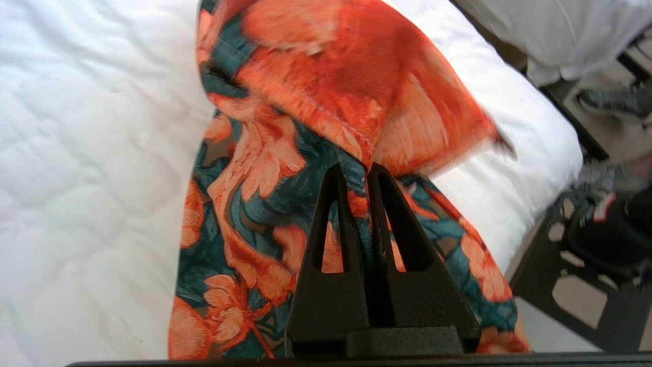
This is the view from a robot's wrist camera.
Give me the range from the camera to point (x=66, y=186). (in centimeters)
30.1
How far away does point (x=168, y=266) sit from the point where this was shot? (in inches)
12.0
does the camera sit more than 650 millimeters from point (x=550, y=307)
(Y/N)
N
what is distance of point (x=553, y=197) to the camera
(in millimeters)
494
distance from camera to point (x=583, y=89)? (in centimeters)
141.2
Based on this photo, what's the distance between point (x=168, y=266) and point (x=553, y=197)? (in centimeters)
52.8
